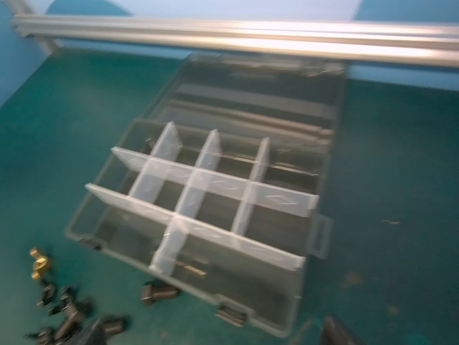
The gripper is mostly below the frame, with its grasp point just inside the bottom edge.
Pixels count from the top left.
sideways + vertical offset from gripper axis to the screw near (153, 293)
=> left by 0.066 m / down by 0.132 m
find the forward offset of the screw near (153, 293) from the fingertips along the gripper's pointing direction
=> 0.154 m
